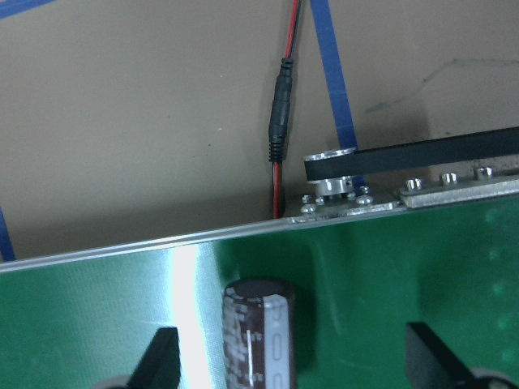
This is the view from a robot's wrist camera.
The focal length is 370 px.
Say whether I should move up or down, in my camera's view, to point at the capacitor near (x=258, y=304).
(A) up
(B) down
A
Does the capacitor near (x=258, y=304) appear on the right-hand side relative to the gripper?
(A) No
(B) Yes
A
